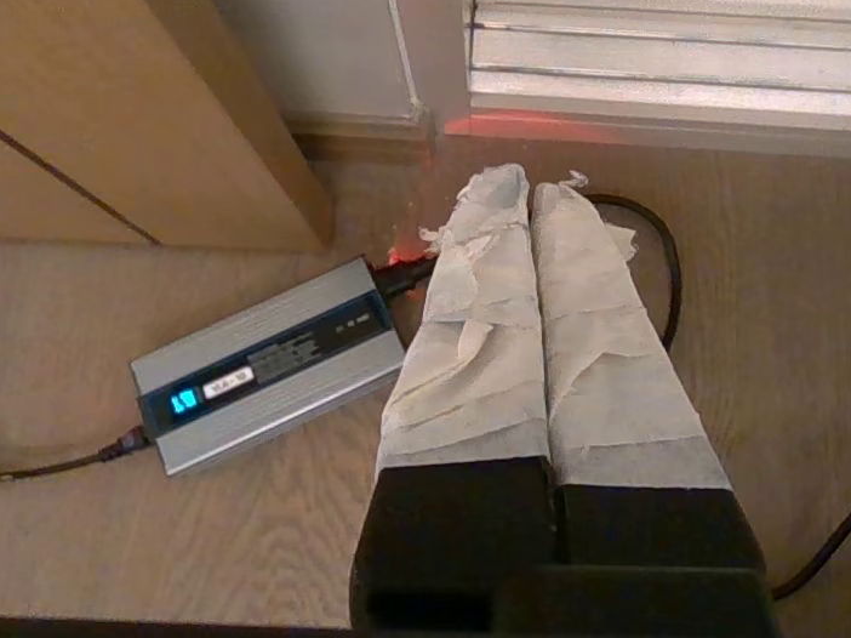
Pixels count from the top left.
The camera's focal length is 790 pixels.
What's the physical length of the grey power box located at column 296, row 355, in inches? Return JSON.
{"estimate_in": 8.7}
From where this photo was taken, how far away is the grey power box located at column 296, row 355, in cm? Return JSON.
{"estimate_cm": 66.8}
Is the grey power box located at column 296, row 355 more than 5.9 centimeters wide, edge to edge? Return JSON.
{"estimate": true}
